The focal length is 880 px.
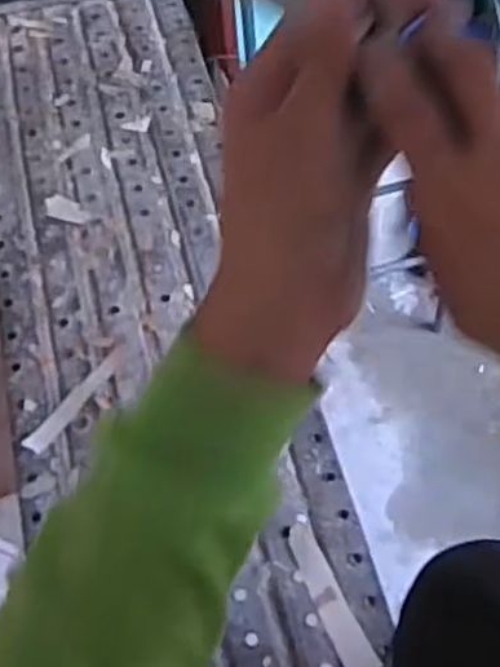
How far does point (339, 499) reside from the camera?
3.457 ft

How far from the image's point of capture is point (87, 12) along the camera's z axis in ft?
4.821

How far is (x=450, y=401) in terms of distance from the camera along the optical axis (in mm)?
2680

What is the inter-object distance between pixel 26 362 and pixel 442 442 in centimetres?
178.4

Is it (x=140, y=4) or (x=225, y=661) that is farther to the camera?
(x=140, y=4)

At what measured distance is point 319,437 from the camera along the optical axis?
3.563 feet

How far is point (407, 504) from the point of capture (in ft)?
8.887

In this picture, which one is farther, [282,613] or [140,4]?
[140,4]

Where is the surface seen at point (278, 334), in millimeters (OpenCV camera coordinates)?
(11, 0, 321)

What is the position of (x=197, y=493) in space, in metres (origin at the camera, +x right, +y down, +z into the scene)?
(-0.018, 0.057, 0.323)

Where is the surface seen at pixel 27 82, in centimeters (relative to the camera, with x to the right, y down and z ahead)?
(-33.9, -38.8, 138.4)

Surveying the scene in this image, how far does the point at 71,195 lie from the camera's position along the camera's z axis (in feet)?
4.195

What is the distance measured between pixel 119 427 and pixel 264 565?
70.7cm

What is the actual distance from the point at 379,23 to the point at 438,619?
383 millimetres

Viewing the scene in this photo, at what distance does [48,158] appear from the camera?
1.310 metres

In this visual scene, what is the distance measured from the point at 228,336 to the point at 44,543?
0.116 meters

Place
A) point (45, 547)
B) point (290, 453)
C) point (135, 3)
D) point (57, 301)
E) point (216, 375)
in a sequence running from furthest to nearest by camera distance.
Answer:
point (135, 3)
point (57, 301)
point (290, 453)
point (45, 547)
point (216, 375)

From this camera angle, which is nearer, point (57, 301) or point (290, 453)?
point (290, 453)

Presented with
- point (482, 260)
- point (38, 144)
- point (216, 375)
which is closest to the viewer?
point (482, 260)

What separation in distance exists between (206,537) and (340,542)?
28.35 inches

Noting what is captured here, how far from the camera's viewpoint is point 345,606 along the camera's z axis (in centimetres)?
97.8

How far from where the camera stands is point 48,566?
35.8 cm
